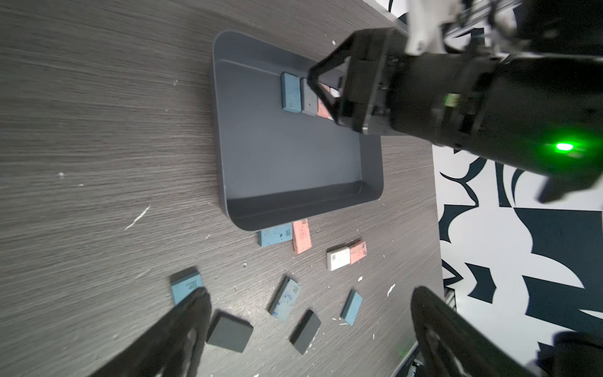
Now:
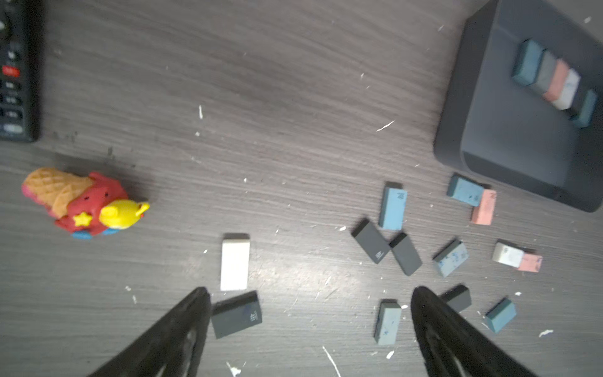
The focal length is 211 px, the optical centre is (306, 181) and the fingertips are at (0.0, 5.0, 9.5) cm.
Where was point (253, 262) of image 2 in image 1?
out of view
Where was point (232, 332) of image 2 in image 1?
out of view
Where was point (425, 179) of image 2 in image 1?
[225, 244]
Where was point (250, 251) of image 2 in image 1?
out of view
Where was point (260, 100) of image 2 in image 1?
out of view
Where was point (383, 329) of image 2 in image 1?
out of view
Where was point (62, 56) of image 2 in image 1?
out of view
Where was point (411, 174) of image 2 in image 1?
[204, 249]
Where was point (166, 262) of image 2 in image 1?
out of view
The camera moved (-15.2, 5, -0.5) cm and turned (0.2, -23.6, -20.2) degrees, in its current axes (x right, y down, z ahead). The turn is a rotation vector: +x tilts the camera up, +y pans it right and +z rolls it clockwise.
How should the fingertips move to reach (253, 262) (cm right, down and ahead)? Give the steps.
Match in image 1: out of view, so can't triangulate
Depth ≈ 21.1 cm
Right of the camera ≈ -5.4 cm
Down from the camera ≈ 7.6 cm
From the fingertips = (right, down, depth) - fingertips = (-5.4, 7.6, 21.1) - (0.0, 5.0, 9.5) = (-5.4, 2.6, 11.6) cm
Between the fingers? no
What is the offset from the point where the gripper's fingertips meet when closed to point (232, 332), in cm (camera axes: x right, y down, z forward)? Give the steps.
Match in image 1: out of view, so can't triangulate
Depth ≈ 20.3 cm
Right of the camera ≈ -7.2 cm
Down from the camera ≈ 13.7 cm
From the fingertips = (right, down, depth) - fingertips = (-7.2, 13.7, 20.3) - (0.0, 5.0, 9.5) = (-7.2, 8.7, 10.8) cm
Between the fingers? no
